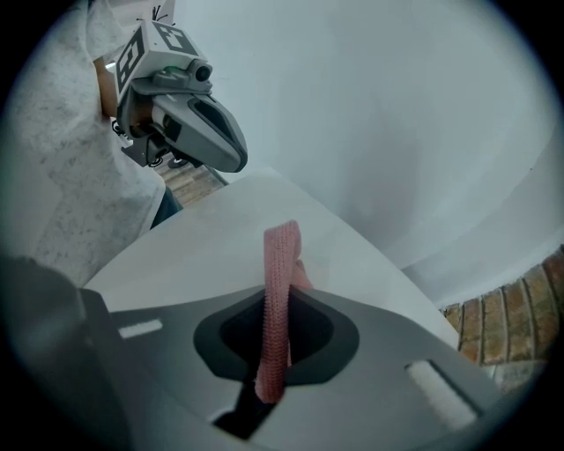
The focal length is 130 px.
Depth reading at the point at <397, 261>?

~11.9 inches

Find the depth of the point at <349, 144>.

~10.9 inches

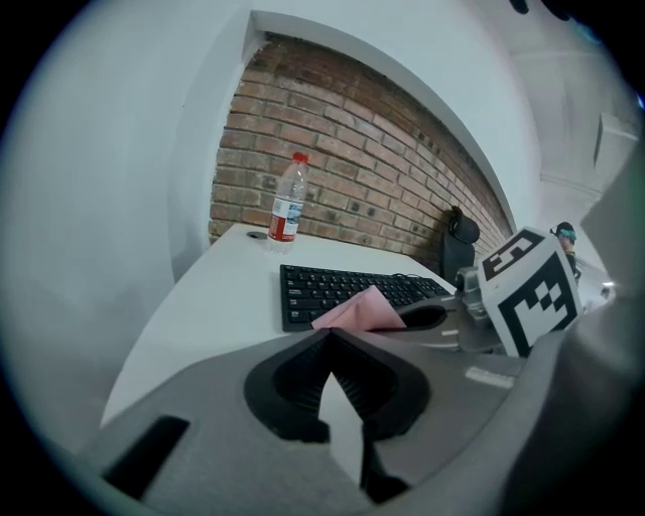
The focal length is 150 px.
Depth reading at the cloth at <358, 312>?

~6.2 inches

Find the depth of the point at <249, 131>.

~14.4 inches

